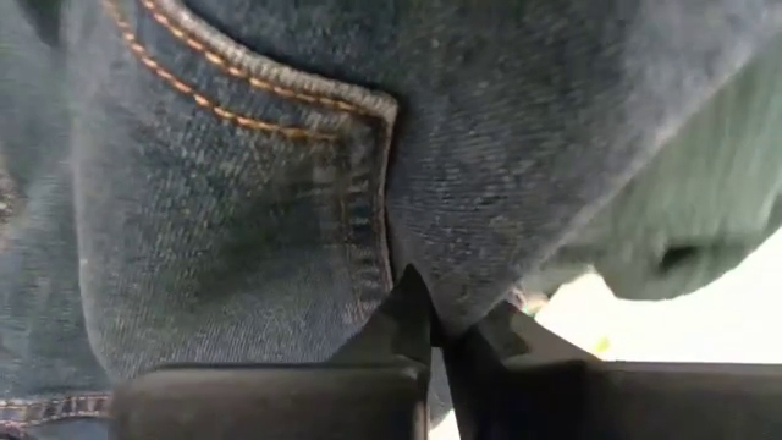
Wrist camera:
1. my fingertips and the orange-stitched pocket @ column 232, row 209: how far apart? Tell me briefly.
0.059 m from the fingertips.
